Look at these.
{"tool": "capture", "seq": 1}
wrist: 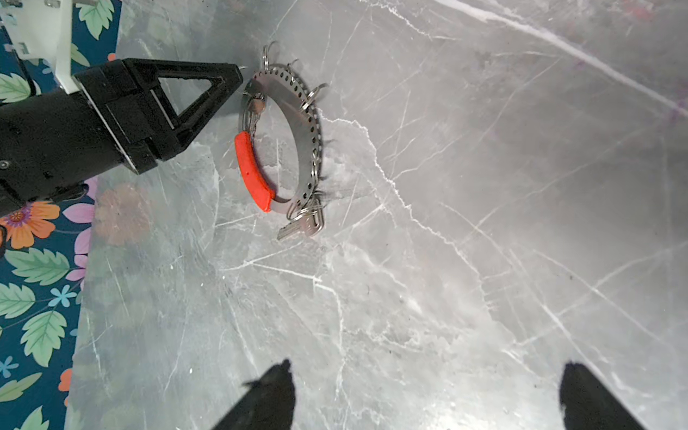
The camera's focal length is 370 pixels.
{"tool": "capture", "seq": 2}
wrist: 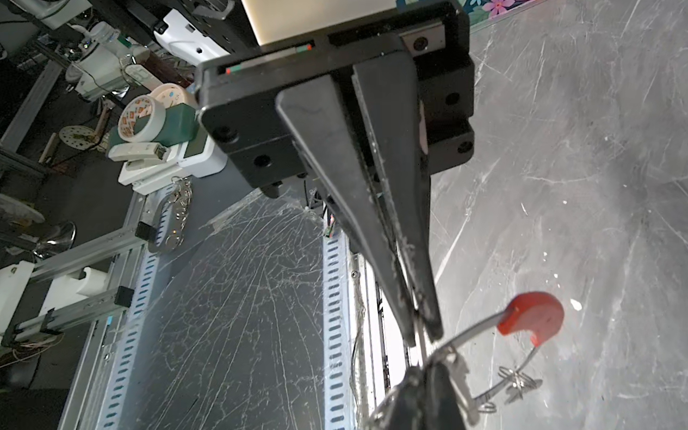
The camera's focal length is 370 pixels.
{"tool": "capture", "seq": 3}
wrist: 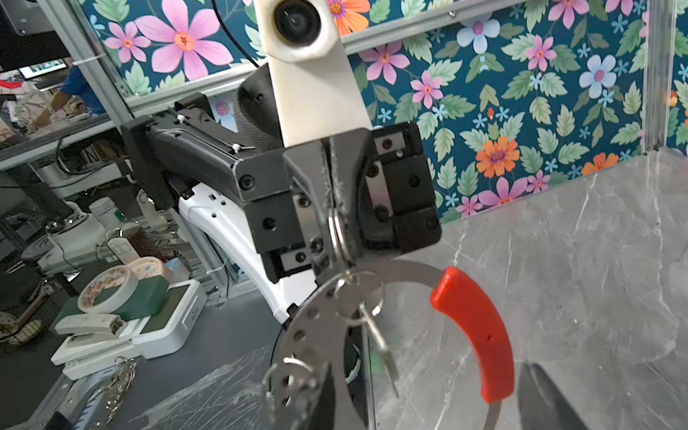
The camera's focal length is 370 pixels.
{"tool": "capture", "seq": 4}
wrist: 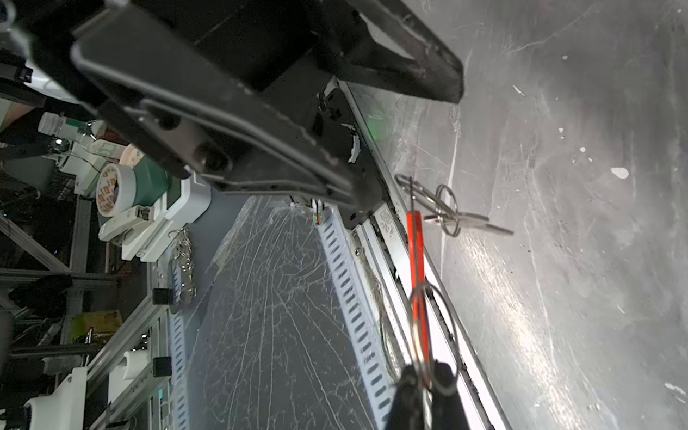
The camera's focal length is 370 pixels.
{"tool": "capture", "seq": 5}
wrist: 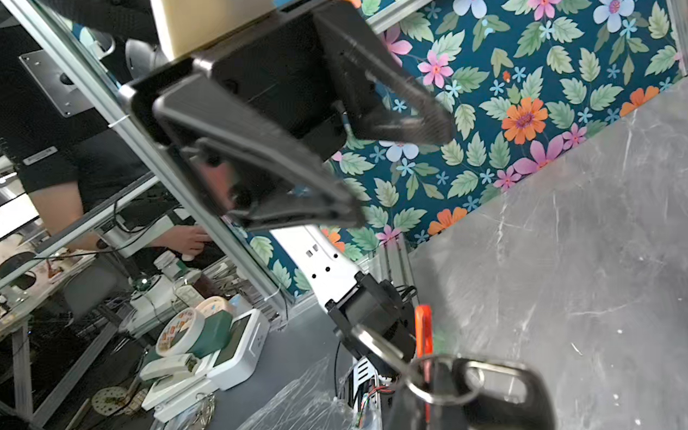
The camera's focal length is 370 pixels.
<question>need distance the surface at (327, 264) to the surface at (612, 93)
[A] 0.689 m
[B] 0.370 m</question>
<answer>A</answer>
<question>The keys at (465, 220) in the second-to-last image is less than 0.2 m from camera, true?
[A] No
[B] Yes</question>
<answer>A</answer>
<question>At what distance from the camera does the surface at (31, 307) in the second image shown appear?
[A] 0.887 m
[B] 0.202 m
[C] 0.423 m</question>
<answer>A</answer>
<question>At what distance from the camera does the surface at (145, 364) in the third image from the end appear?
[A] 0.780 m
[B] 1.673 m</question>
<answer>A</answer>
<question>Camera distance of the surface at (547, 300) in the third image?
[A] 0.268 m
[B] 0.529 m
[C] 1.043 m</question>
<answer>B</answer>
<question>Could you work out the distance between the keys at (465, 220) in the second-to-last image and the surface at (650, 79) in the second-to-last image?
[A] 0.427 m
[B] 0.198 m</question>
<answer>B</answer>
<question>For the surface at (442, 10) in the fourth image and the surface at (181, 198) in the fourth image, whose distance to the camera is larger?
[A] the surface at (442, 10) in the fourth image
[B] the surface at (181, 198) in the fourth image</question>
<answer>B</answer>
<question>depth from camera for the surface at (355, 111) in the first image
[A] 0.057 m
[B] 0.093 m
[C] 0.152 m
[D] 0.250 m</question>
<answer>D</answer>
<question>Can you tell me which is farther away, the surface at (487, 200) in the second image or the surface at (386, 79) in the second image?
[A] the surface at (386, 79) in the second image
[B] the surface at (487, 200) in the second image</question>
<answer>B</answer>
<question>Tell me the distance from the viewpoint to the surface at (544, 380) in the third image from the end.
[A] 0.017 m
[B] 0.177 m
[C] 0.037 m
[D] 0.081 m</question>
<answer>D</answer>
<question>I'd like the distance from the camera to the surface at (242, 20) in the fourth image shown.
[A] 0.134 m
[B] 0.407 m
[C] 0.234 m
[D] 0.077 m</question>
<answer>A</answer>
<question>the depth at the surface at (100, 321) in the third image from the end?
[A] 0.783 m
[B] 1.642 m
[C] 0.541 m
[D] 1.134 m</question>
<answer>A</answer>
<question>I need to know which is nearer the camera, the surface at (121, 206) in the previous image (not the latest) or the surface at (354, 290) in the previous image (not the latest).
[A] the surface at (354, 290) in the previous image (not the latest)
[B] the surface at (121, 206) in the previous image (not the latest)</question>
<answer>A</answer>
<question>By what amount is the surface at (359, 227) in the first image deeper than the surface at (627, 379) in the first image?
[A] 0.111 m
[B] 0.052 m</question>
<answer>A</answer>
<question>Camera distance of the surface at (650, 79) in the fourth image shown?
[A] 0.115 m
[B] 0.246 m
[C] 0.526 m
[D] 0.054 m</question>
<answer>B</answer>
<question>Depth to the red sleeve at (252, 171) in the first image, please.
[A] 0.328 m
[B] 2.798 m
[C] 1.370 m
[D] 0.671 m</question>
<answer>A</answer>
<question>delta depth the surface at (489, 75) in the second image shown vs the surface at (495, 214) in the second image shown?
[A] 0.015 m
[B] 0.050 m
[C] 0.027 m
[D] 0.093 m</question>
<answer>D</answer>
